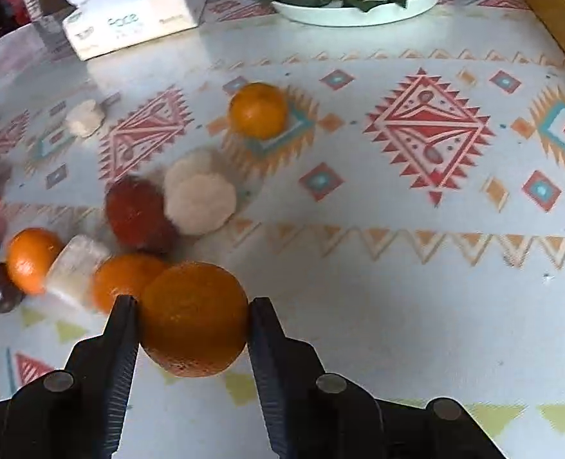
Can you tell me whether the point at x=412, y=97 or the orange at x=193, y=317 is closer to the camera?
Checking the point at x=412, y=97 against the orange at x=193, y=317, the one with less depth is the orange at x=193, y=317.
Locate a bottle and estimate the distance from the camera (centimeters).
I can't see the bottle here.
